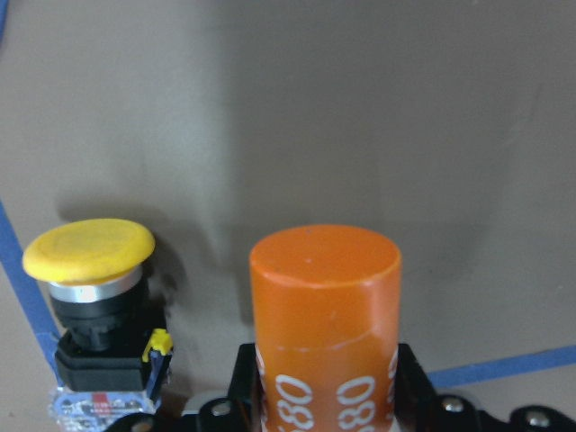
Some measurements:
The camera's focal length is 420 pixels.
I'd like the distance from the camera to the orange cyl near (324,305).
0.11 metres
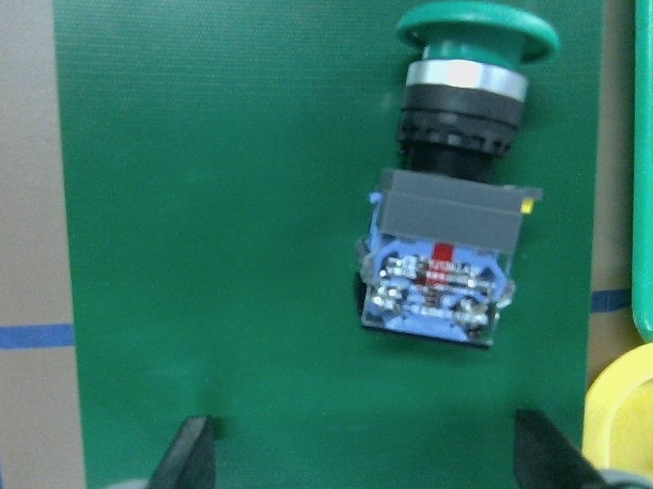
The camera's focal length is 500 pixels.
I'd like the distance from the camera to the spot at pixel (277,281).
0.14 metres
